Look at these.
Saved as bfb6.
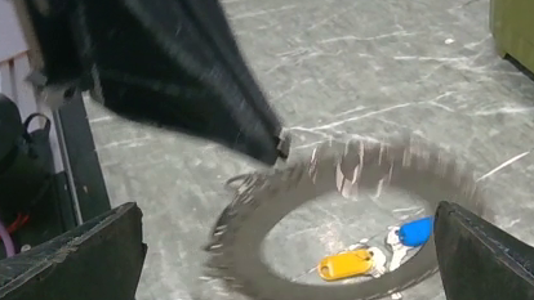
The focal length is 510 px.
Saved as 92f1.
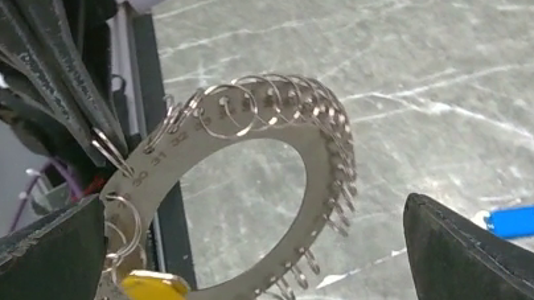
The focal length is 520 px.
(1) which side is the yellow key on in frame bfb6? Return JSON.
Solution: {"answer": "right"}
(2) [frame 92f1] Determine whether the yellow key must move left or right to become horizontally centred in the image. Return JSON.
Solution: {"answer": "right"}
